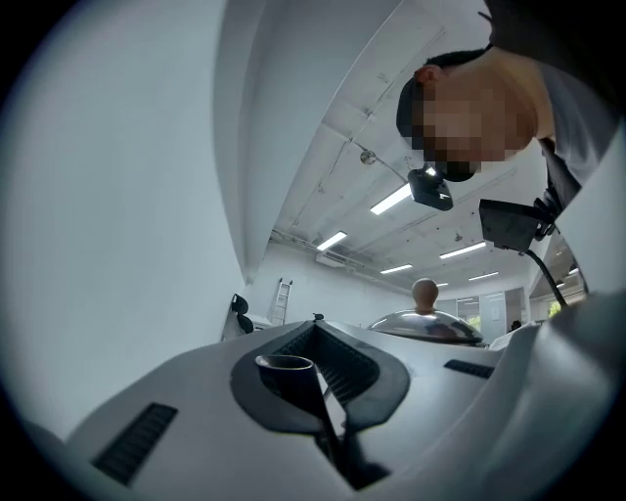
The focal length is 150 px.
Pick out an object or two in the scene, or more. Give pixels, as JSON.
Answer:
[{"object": "lid", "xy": [425, 327]}, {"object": "thin dark spout", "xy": [286, 367]}]

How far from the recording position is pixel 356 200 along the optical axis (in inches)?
112.07

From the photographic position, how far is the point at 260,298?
4180 millimetres

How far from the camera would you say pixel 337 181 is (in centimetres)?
251.5

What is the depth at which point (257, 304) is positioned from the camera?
408.5 cm

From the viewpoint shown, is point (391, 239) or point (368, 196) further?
point (391, 239)

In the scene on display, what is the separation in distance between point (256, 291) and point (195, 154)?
456.3cm

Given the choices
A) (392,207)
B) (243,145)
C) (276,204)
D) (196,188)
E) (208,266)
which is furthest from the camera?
(392,207)

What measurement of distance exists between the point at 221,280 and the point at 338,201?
281.3 cm

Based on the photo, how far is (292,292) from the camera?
4623mm

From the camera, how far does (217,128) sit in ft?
0.535

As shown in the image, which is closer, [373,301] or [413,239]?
[413,239]

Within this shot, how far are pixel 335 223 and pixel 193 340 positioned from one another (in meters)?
3.650

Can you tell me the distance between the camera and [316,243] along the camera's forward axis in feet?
15.882

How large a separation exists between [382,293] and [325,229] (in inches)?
159.40

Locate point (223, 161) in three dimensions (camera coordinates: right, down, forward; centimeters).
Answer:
(-17.7, -17.6, 23.9)

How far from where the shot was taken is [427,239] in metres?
3.622

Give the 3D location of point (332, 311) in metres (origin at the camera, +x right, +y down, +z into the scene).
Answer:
(0.659, 2.098, 4.848)
